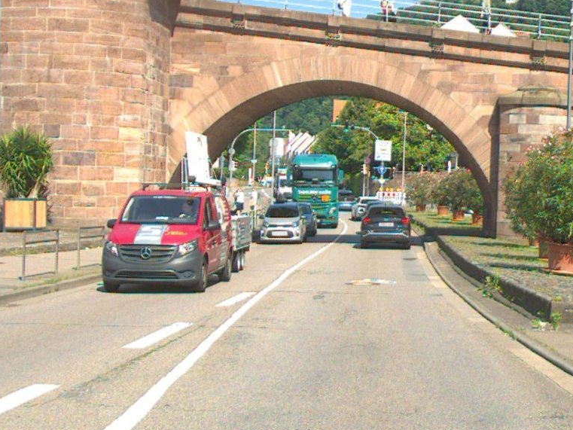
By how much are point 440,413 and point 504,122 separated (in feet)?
109

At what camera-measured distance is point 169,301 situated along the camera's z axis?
68.5ft

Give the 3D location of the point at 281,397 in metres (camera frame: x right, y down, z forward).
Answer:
(-0.04, 1.52, 10.61)

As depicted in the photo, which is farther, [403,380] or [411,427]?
[403,380]

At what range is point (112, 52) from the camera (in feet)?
127

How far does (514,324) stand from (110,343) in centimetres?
544

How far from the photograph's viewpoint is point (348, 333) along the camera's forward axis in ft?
51.2

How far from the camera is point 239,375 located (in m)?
11.7

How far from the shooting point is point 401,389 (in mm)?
10953

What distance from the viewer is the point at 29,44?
38832 millimetres

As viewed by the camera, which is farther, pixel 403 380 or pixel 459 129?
pixel 459 129

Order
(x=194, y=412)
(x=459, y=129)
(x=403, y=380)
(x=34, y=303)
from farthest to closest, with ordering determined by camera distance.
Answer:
(x=459, y=129) > (x=34, y=303) > (x=403, y=380) > (x=194, y=412)

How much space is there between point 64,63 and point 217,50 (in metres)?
6.73

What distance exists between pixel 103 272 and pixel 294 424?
1778cm

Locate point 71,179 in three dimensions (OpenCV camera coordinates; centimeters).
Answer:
(-671, -105, 3874)

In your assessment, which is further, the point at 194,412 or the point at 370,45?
the point at 370,45

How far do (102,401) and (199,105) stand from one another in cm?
3382

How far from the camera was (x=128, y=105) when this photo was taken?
39.1 metres

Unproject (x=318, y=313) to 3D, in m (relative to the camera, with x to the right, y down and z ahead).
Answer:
(0.49, 1.44, 18.55)

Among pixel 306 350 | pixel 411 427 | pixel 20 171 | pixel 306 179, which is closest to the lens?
pixel 411 427

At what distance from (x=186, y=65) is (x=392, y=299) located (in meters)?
23.8

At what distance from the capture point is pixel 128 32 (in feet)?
128

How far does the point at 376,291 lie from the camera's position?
914 inches
